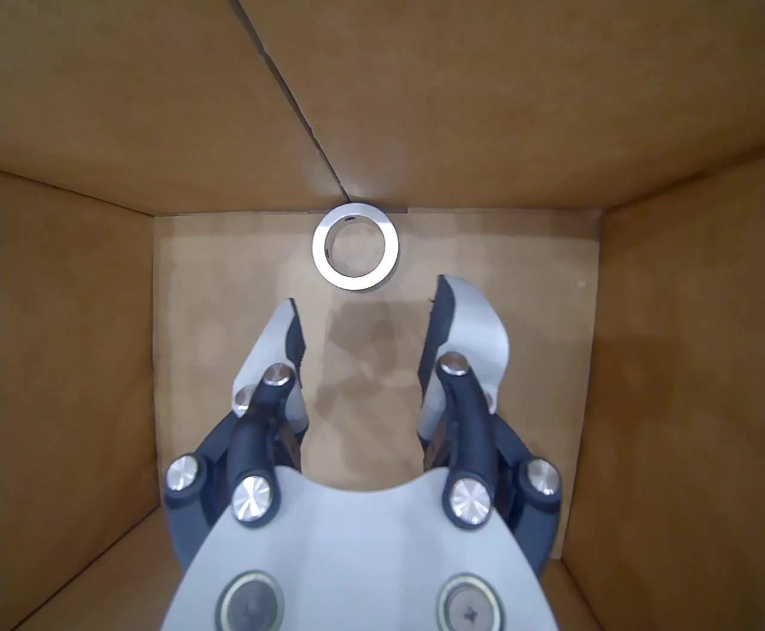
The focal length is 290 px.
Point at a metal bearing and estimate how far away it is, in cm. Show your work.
Pixel: (346, 213)
Edge pixels: (355, 202), (355, 290)
Apparent span = 290 - 202 = 88 px
True span ≈ 5.0 cm
Depth = focal length * true span / apparent span = 290 * 5.0 / 88 = 16.5 cm
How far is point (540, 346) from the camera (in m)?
0.16
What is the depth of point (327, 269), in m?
0.16
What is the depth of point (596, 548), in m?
0.14
